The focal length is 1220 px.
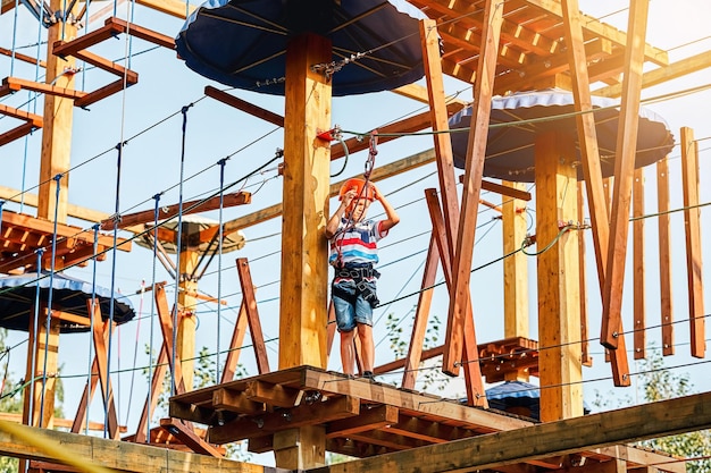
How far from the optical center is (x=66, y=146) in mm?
13359

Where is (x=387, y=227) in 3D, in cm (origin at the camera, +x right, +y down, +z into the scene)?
(20, -6, 765)

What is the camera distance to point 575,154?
9.73m

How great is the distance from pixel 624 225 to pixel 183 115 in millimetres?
4623

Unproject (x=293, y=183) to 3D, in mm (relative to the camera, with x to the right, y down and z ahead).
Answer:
(-399, -344, 7832)

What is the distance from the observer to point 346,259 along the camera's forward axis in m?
7.51

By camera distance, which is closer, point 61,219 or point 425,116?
point 425,116

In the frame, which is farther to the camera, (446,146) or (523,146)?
(523,146)

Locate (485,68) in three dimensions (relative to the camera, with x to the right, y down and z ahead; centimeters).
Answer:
(77, -100, 720)

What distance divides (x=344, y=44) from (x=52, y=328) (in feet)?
21.2

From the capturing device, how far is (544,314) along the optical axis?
9234 mm

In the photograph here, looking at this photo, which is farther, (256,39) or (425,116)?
(425,116)

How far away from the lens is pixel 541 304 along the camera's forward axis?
930 cm

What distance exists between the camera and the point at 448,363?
6.70 m

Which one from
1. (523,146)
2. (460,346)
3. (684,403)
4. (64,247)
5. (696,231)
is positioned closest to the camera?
(684,403)

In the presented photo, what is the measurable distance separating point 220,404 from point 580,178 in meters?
4.90

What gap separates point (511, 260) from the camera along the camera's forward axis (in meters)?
13.2

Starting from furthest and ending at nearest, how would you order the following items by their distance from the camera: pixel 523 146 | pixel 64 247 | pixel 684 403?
1. pixel 64 247
2. pixel 523 146
3. pixel 684 403

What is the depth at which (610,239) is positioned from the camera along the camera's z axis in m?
6.29

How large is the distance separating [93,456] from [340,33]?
3.62 meters

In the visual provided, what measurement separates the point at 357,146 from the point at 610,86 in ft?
8.54

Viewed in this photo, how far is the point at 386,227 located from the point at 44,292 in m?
6.80

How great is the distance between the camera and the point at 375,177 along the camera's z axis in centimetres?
1370
